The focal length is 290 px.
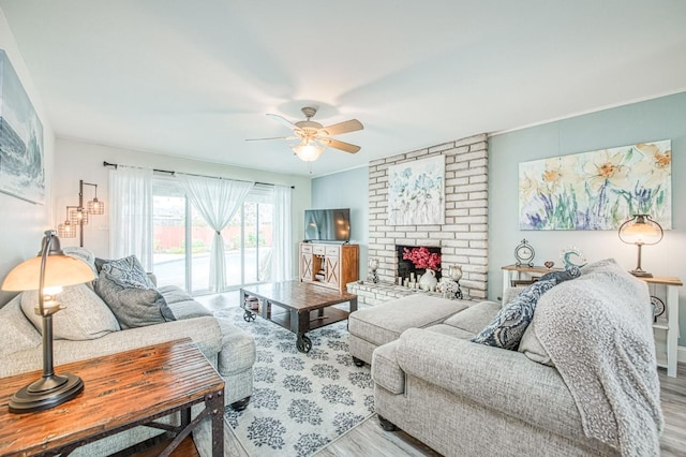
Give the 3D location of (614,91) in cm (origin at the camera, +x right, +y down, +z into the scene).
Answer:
(239, -120, 256)

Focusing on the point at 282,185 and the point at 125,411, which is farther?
the point at 282,185

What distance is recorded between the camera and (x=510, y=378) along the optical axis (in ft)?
3.94

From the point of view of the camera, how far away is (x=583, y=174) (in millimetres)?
3016

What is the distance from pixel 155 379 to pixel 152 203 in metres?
4.14

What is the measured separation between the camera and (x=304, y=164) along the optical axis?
5.41 metres

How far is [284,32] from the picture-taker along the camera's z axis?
1.78m

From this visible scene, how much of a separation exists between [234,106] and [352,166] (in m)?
2.96

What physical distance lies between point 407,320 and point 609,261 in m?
1.49

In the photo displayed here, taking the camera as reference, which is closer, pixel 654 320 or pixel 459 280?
pixel 654 320

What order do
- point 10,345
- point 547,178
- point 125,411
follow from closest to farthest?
1. point 125,411
2. point 10,345
3. point 547,178

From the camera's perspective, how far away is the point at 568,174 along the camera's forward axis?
10.2 feet

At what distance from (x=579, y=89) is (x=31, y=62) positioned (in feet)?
14.1

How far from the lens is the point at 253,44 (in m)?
1.89

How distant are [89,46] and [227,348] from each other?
7.15 ft

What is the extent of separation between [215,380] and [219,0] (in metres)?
1.86

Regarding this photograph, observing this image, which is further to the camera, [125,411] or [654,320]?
[654,320]

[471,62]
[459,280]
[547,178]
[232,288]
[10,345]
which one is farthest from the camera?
[232,288]

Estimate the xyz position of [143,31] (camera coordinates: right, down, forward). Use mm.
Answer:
(-1217, -1198, 1772)

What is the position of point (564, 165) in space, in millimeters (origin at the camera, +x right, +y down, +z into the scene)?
(2381, -674, 3131)

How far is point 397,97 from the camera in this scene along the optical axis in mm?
2613

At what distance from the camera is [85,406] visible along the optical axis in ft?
3.34

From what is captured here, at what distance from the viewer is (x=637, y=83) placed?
241 centimetres
